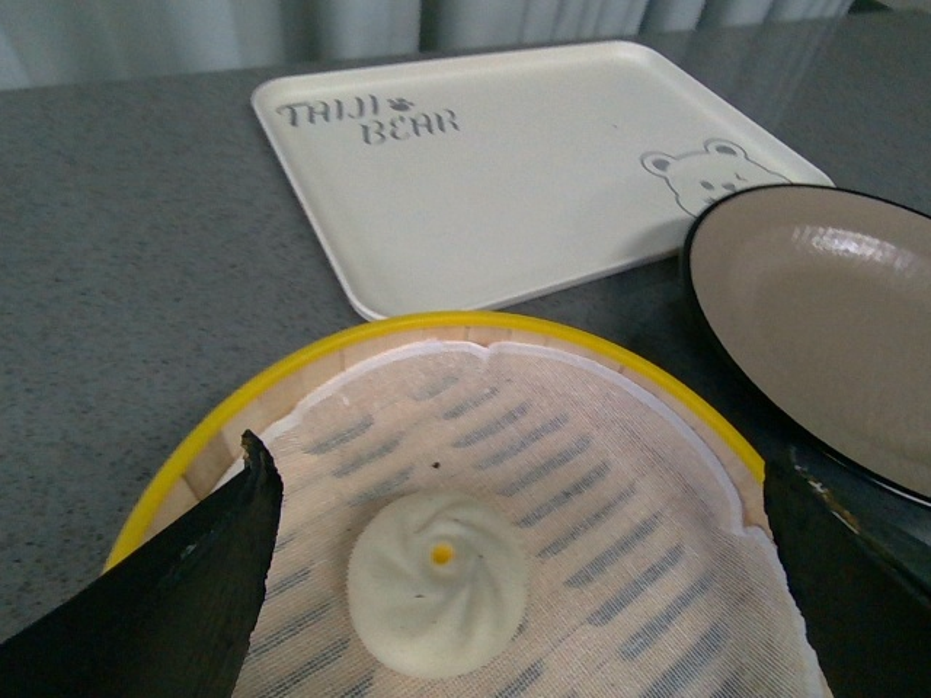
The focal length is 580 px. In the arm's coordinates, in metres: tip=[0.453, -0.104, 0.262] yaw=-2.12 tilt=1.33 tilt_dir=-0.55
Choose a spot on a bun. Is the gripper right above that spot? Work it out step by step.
Bun: at (438, 582)
Spot straight below the gripper: (479, 672)
Gap right in the image ≈ -0.013 m
Gap up in the image ≈ 0.020 m
Image right, in the arm's axes = (cos(yaw), sin(yaw)) = (cos(-2.12), sin(-2.12)) = (-0.522, -0.853)
Image up, in the arm's axes = (-sin(yaw), cos(yaw)) = (0.853, -0.522)
Move = gap right * image right + gap up * image up = -0.013 * (-0.522, -0.853) + 0.020 * (0.853, -0.522) = (0.024, 0.001) m
New position = tip + move = (0.453, -0.104) + (0.024, 0.001) = (0.477, -0.103) m
Distance to move = sqrt(0.024^2 + 0.001^2) = 0.024 m
Lined up (within 0.02 m)? 0.024 >= 0.02, so no
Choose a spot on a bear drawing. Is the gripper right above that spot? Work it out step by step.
Bear drawing: at (714, 173)
Spot straight below the gripper: (479, 672)
Gap right in the image ≈ 0.187 m
Gap up in the image ≈ 0.362 m
Image right, in the arm's axes = (cos(yaw), sin(yaw)) = (cos(-2.12), sin(-2.12)) = (-0.522, -0.853)
Image up, in the arm's axes = (-sin(yaw), cos(yaw)) = (0.853, -0.522)
Move = gap right * image right + gap up * image up = 0.187 * (-0.522, -0.853) + 0.362 * (0.853, -0.522) = (0.211, -0.348) m
New position = tip + move = (0.453, -0.104) + (0.211, -0.348) = (0.664, -0.452) m
Distance to move = sqrt(0.211^2 + (-0.348)^2) = 0.407 m
Lined up (within 0.02 m)? 0.407 >= 0.02, so no
